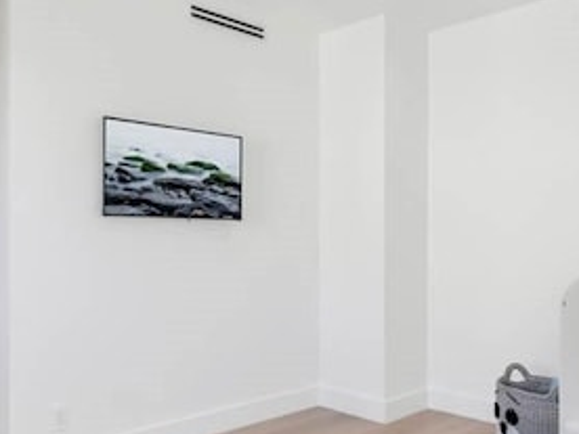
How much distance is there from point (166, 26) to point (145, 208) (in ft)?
3.36

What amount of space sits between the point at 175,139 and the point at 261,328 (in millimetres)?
1304

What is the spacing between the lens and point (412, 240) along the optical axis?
395cm

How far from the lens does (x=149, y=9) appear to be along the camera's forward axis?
328cm

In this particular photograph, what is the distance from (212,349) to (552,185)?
2.22 m

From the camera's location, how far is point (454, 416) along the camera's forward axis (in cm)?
382

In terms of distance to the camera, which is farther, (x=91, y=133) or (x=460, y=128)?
(x=460, y=128)

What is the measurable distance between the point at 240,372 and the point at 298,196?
1.21m

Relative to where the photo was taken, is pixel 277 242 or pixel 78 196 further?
pixel 277 242

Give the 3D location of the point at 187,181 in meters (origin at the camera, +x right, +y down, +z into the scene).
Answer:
(-0.57, -0.20, 3.38)

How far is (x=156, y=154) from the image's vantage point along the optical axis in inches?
128

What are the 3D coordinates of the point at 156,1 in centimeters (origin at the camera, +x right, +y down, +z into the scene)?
(-72, -117, 330)

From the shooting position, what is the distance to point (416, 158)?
402 cm

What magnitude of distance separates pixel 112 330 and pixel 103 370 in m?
0.20

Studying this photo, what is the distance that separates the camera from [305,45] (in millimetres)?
4103

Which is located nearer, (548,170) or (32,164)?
(32,164)

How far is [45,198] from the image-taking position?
2.91 m

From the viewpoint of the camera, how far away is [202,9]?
350cm

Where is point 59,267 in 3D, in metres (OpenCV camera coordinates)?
(-1.12, 0.25, 2.95)

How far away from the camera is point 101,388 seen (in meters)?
3.06

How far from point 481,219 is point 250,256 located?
149 cm
